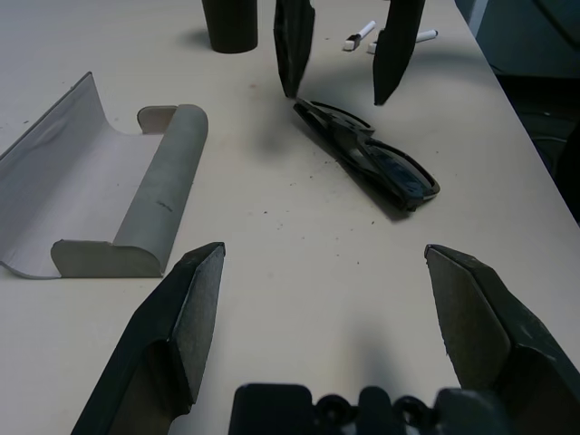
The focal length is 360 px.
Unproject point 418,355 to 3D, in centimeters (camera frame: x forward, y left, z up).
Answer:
(15.1, -5.5, -5.9)

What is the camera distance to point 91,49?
44.7cm

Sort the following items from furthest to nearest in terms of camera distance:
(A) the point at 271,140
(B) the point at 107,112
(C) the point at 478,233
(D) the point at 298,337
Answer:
(B) the point at 107,112, (A) the point at 271,140, (C) the point at 478,233, (D) the point at 298,337

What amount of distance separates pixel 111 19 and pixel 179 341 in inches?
24.93

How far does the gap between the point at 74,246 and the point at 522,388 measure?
186 mm

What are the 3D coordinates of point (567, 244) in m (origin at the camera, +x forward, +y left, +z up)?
(0.192, -0.152, -0.014)

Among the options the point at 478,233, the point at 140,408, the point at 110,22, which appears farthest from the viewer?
the point at 110,22

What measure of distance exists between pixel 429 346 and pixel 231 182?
6.16 inches

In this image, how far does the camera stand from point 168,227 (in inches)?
7.75

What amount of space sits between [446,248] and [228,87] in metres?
0.30

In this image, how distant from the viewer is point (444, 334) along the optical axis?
103mm

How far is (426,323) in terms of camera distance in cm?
16.2

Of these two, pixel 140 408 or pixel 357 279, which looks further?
pixel 357 279

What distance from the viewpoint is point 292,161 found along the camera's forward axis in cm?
25.8

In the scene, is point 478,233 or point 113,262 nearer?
point 113,262

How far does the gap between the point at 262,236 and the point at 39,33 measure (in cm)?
53.1

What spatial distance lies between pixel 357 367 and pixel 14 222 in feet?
0.61

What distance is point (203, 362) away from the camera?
0.09 metres

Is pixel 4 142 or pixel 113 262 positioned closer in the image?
pixel 113 262

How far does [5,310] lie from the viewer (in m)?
0.17

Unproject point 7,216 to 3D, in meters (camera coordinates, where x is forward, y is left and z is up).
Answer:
(0.181, 0.146, 0.001)

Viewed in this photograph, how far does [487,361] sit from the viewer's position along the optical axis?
0.08 metres

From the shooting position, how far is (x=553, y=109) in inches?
74.71
